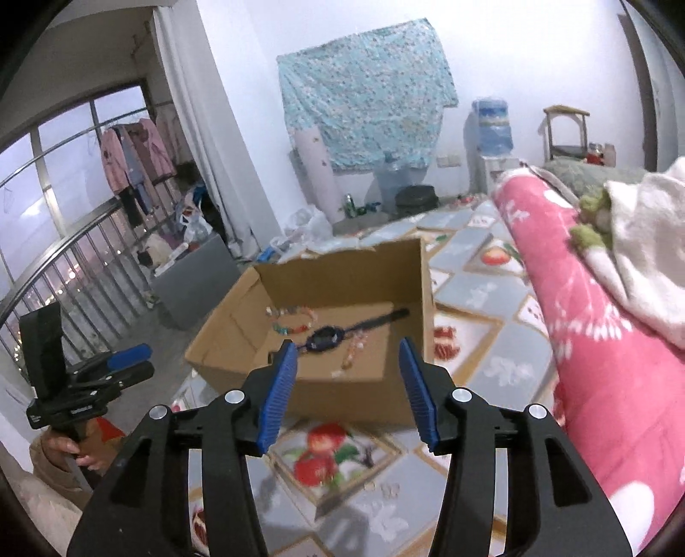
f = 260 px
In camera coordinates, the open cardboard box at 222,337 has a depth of 14.0in.
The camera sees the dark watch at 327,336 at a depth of 15.1in.
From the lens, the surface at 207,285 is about 57.7in away.
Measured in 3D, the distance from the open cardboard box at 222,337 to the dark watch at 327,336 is 6.3in.
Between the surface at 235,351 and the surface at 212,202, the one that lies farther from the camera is the surface at 212,202.
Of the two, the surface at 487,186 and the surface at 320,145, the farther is the surface at 320,145.
